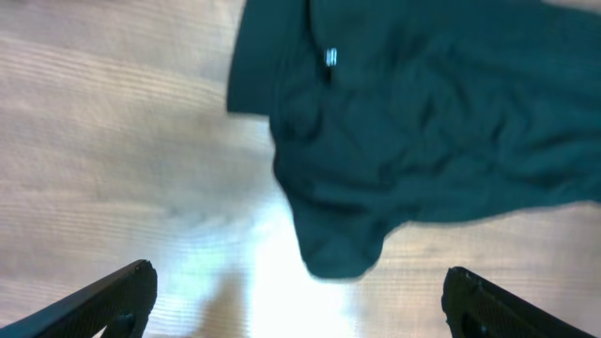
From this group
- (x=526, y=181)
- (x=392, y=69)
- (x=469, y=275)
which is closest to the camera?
(x=469, y=275)

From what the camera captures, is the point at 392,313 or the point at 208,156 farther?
the point at 392,313

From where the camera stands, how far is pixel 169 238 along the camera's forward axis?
38.6 cm

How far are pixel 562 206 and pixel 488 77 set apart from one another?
0.231 m

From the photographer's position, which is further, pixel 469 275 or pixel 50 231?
pixel 50 231

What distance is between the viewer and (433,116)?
1.260 ft

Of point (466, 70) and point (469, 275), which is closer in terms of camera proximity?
point (469, 275)

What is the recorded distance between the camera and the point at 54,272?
0.377 m

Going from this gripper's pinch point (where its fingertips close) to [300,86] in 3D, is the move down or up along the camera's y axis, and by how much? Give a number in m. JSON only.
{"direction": "up", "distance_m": 0.132}

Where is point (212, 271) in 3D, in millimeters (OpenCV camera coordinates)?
(-118, 134, 402)

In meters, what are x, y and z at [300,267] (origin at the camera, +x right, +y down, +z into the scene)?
(-0.003, 0.132, 0.415)

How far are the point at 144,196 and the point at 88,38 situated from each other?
0.186m

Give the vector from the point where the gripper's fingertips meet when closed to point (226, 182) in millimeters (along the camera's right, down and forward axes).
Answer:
(-93, -18, 285)

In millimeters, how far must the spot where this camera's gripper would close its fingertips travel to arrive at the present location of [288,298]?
358

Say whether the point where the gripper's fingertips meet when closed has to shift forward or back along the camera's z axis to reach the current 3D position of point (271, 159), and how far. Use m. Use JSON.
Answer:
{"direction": "forward", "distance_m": 0.286}

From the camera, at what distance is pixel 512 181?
0.421 metres

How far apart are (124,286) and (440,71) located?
39.5cm

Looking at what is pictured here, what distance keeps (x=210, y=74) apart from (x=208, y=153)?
9.3cm

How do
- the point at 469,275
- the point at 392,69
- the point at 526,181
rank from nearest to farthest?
the point at 469,275
the point at 392,69
the point at 526,181

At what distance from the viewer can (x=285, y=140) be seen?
0.374m

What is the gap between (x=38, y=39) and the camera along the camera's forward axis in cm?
32.6

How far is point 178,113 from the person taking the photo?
35.8cm

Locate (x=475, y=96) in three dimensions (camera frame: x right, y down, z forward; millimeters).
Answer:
(218, -93, 380)

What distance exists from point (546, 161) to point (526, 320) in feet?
1.515

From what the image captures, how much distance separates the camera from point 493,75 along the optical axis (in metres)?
0.382

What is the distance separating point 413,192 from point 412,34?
197 mm

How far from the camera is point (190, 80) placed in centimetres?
35.2
